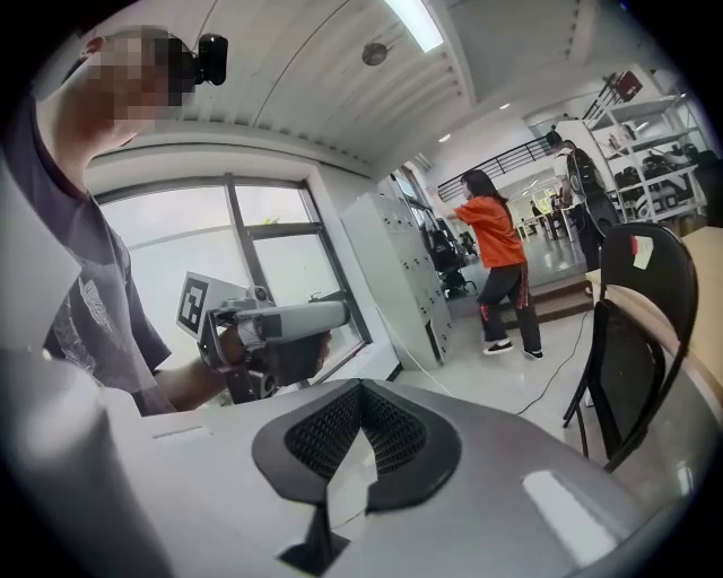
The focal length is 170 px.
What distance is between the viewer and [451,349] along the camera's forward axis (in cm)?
175.2

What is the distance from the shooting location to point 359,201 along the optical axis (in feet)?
4.900

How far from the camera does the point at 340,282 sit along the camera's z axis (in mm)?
1875

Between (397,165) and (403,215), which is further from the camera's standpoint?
(397,165)

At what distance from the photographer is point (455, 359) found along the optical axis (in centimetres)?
154.2

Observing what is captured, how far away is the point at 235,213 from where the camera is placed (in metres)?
1.172

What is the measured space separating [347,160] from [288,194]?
971 mm

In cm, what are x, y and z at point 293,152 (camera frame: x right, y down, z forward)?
(-70.6, -145.5, 141.3)

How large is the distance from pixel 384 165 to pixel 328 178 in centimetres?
119.0

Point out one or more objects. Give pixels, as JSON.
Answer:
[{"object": "chair", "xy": [638, 327]}]

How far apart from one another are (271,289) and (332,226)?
36.79 inches

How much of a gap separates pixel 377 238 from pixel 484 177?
1025mm

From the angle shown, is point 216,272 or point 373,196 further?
point 373,196

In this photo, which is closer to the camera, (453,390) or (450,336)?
(453,390)

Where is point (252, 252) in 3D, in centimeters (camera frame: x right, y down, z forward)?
(-88.2, -33.0, 123.3)

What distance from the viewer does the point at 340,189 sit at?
1.840 meters

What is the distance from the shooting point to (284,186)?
63.74 inches

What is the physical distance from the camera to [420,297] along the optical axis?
5.190 feet
